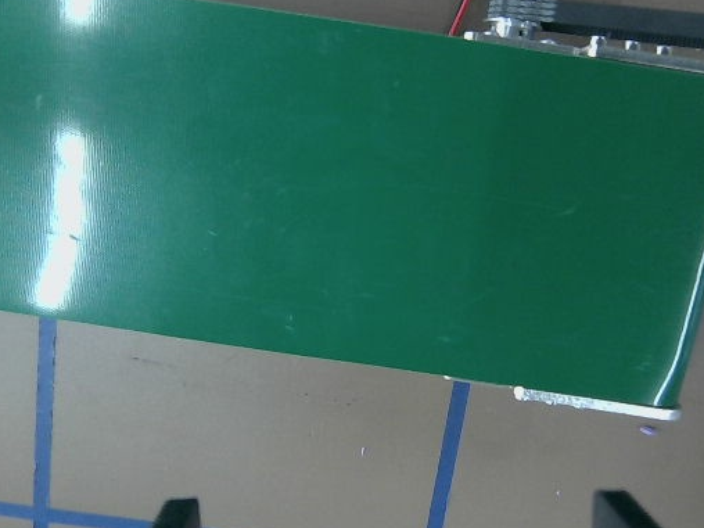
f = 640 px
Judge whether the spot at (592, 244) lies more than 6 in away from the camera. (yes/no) yes
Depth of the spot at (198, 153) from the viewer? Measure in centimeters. 28.3 cm
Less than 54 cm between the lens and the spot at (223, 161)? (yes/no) yes
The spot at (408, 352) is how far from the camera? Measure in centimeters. 29.7 cm
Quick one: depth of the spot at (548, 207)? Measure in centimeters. 28.6 cm
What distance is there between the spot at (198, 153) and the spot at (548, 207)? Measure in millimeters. 157 mm
